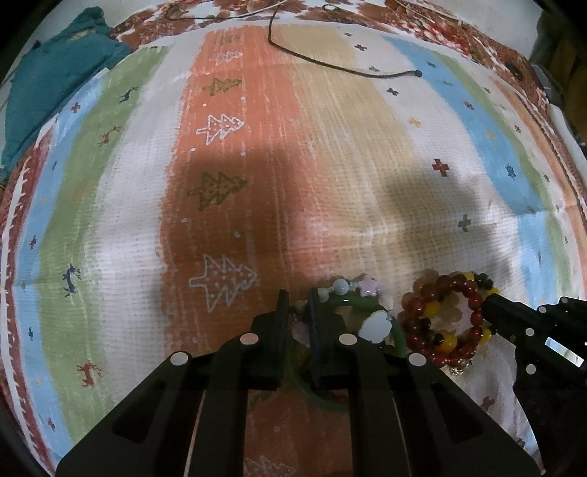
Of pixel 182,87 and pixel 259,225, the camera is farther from pixel 182,87.
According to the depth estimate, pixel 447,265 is 143 mm from the camera.
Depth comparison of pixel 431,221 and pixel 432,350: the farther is pixel 431,221.
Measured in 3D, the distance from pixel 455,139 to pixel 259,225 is 228 mm.
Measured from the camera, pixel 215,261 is 134 mm away.
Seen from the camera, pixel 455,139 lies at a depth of 185 mm.
